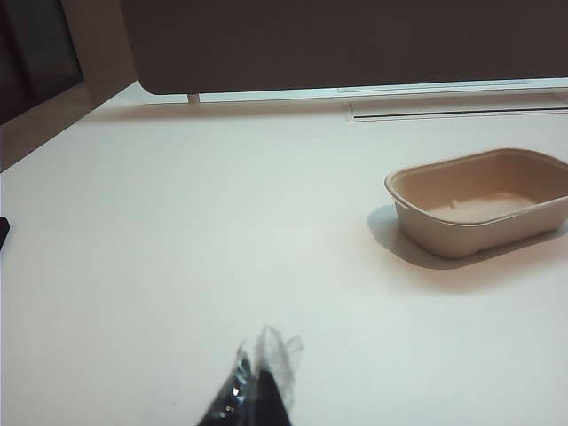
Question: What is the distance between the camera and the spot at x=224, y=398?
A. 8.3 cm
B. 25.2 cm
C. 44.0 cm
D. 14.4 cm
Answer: B. 25.2 cm

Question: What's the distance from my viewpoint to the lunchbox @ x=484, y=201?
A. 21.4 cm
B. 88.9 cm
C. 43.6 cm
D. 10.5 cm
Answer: C. 43.6 cm

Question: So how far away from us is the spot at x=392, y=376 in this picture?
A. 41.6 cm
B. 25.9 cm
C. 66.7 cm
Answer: B. 25.9 cm

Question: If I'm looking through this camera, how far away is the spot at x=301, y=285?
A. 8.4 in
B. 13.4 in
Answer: B. 13.4 in

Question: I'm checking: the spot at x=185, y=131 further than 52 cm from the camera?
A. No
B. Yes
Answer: B. Yes

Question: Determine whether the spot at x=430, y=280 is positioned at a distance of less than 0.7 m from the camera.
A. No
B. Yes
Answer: B. Yes

